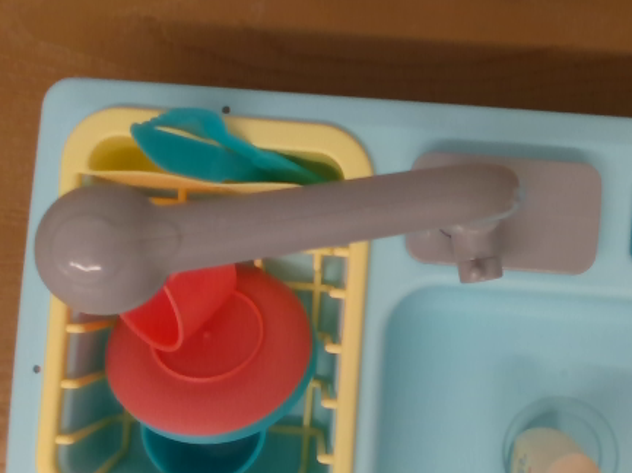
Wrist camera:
> How far is it from the point at (149, 5) over to the point at (372, 91)? Answer in cm. Return JSON.
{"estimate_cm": 13.9}
> Which has more distance from the camera: the point at (212, 180) or the point at (372, 91)? Return JSON.
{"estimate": "point at (372, 91)"}
> How far back from the lens is the point at (149, 5)? Answer in cm. Return JSON.
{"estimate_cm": 52.7}
